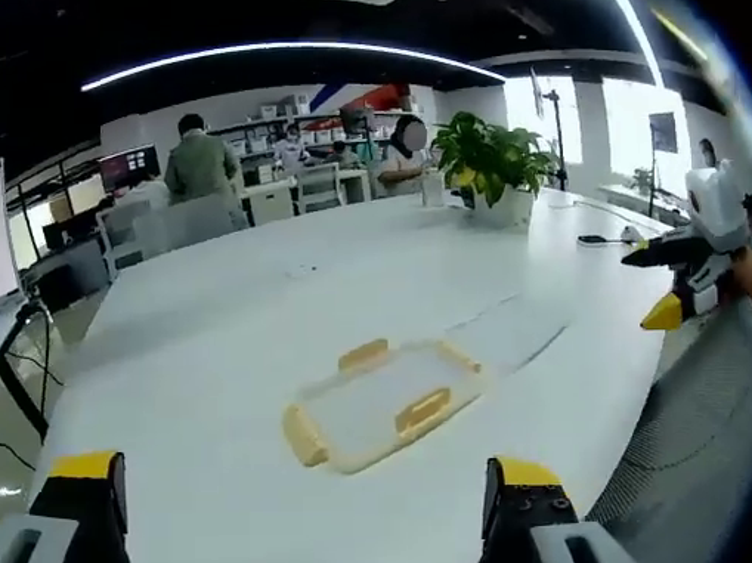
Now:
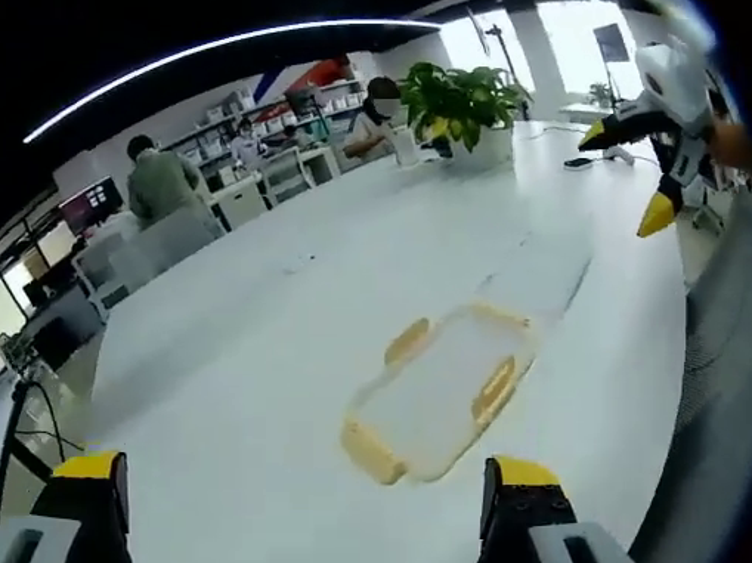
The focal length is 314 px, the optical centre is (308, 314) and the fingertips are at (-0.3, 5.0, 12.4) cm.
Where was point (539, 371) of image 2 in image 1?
[477, 410]
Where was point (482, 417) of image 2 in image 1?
[405, 432]
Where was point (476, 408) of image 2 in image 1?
[400, 422]
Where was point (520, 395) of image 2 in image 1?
[451, 425]
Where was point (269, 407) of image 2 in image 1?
[233, 381]
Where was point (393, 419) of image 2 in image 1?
[331, 415]
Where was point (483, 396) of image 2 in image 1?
[409, 413]
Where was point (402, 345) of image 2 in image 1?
[358, 356]
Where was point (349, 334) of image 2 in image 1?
[320, 339]
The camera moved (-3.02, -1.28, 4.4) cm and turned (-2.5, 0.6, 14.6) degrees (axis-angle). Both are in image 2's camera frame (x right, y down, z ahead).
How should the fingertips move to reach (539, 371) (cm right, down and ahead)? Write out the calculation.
In image 1: (477, 410)
Lens distortion: too large to triangulate
Depth: about 21.3 cm
Right of the camera: about 20.0 cm
Down from the camera: about 4.9 cm
From the fingertips = (right, down, depth) - fingertips = (20.0, 4.9, 21.3) - (-0.3, 5.0, 12.4) = (20.3, -0.1, 8.9) cm
Between the fingers? no
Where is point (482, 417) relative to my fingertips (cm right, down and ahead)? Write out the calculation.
In image 1: (405, 432)
Lens distortion: too large to triangulate
Depth: about 19.8 cm
Right of the camera: about 13.0 cm
Down from the camera: about 7.6 cm
From the fingertips = (right, down, depth) - fingertips = (13.0, 7.6, 19.8) - (-0.3, 5.0, 12.4) = (13.3, 2.6, 7.4) cm
Between the fingers? no
